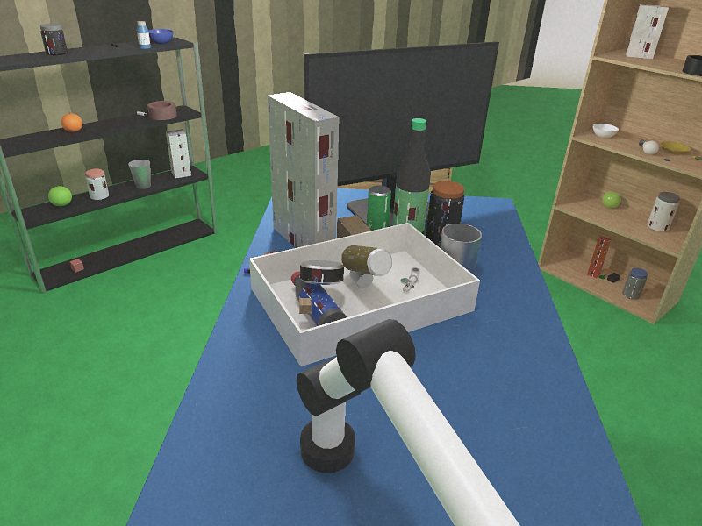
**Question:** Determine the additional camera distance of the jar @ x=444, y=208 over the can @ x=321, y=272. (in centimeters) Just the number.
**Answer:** 23.2

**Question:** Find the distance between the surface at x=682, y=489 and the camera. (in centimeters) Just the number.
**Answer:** 159.0

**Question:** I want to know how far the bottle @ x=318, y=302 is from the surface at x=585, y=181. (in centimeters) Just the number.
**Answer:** 188.9

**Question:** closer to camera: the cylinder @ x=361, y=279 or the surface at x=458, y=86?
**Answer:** cylinder @ x=361, y=279

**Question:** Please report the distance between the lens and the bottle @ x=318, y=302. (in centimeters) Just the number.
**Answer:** 104.2

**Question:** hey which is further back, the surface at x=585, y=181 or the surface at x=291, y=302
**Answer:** surface at x=585, y=181

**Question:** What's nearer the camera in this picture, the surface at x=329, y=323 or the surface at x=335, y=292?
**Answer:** surface at x=329, y=323

